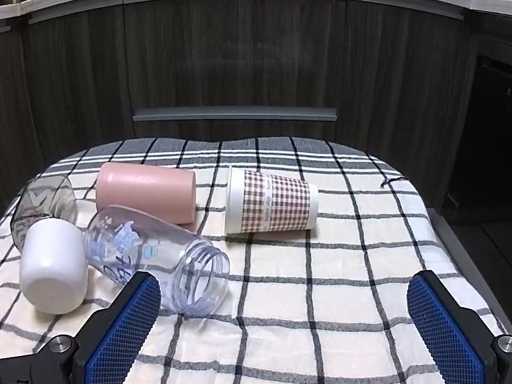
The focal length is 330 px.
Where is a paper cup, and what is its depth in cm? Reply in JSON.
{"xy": [262, 200], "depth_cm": 32.7}
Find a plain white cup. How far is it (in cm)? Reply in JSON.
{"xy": [52, 269], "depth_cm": 21.2}
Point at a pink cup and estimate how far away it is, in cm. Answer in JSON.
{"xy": [160, 191], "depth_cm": 33.1}
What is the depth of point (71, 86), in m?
0.825
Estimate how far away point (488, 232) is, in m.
0.797
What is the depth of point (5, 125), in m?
0.713
